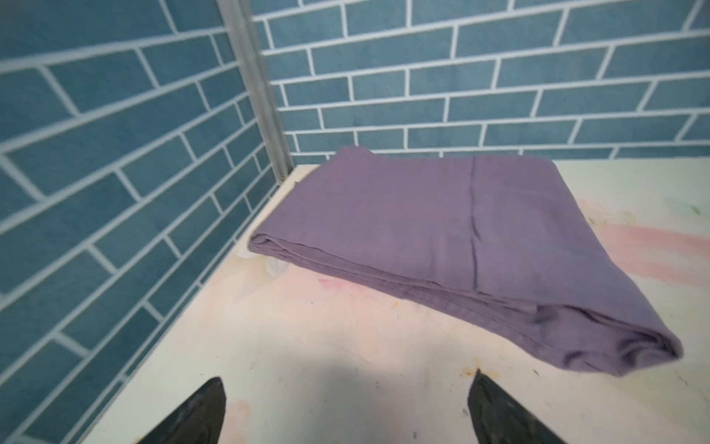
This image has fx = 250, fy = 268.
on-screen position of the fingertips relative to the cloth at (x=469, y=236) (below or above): below
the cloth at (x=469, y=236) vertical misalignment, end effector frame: down: 37 mm
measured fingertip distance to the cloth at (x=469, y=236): 218 mm
